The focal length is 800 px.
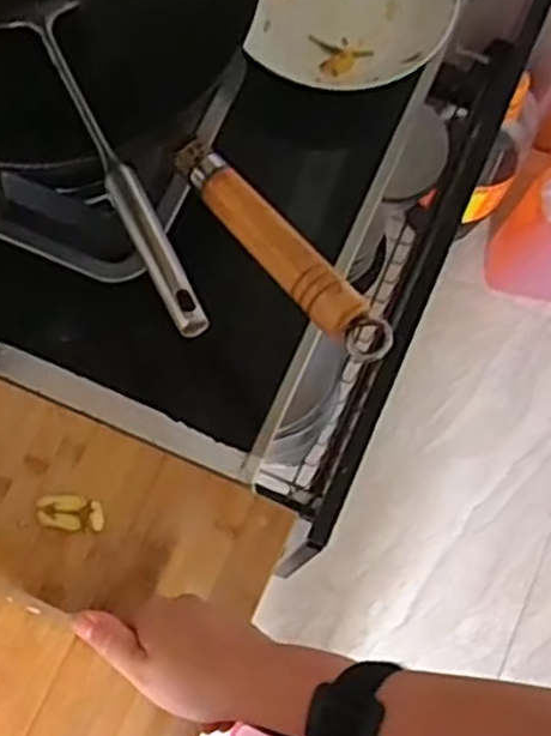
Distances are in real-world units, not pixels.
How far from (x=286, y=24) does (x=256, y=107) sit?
0.096 m

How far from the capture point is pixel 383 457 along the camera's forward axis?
1.462 meters

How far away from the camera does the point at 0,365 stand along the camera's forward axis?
24.40 inches

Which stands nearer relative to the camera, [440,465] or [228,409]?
[228,409]

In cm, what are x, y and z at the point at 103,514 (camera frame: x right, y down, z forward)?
(-12.5, 10.7, 56.6)

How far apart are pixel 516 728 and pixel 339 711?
81 mm

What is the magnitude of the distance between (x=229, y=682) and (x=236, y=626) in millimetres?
40

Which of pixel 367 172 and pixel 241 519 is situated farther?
pixel 367 172

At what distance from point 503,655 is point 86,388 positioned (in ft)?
3.475

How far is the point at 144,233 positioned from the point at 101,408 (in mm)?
168

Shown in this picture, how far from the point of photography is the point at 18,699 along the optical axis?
505 mm

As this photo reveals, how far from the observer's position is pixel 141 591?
54.5 cm

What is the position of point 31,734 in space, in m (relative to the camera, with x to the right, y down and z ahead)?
(-0.166, 0.250, 0.498)

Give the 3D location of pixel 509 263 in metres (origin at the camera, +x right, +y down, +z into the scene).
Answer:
(0.421, -0.176, 1.618)

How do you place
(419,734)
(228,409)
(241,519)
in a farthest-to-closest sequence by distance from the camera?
(228,409), (241,519), (419,734)

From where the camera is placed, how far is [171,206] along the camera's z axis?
0.680m

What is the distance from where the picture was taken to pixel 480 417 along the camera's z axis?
1.579 meters

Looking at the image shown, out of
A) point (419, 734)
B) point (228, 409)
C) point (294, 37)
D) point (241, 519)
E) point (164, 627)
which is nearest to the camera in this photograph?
point (419, 734)

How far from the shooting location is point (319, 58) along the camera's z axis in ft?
2.526

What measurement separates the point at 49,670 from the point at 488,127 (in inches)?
31.41

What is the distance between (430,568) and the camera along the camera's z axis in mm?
1429

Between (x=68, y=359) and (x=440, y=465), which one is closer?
(x=68, y=359)

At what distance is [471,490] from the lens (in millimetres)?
1524
